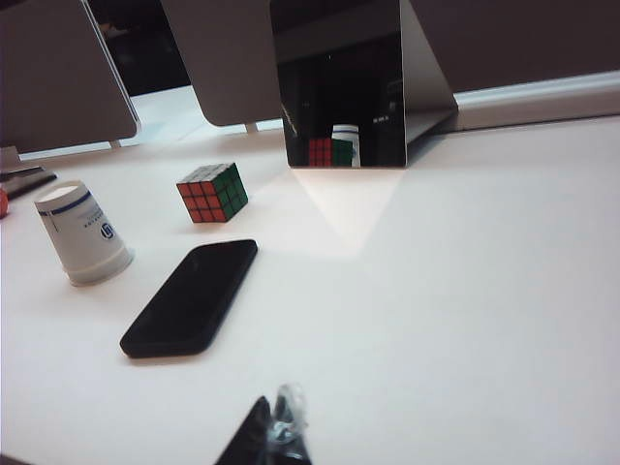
<question>If paper is unrolled rightward across the image from beyond both, which of the cup or the colour cube seen at (211,191) vanishes under it second?</question>
<answer>the colour cube</answer>
<question>Say the cup is blown leftward. Does it drift toward the edge or the middle of the image?</question>
<answer>the edge</answer>
<question>If the goal is to get the black phone farther from the photo's vertical midline, should I tap its left or right side?</question>
<answer>right</answer>
<question>Between saying the colour cube seen at (211,191) is on the photo's right and saying it is on the photo's left, which is the mistake, the first or the second?</question>
<answer>the first</answer>
<question>Because of the black phone, which side of the frame is the safe lane, left or right?</question>
<answer>right</answer>
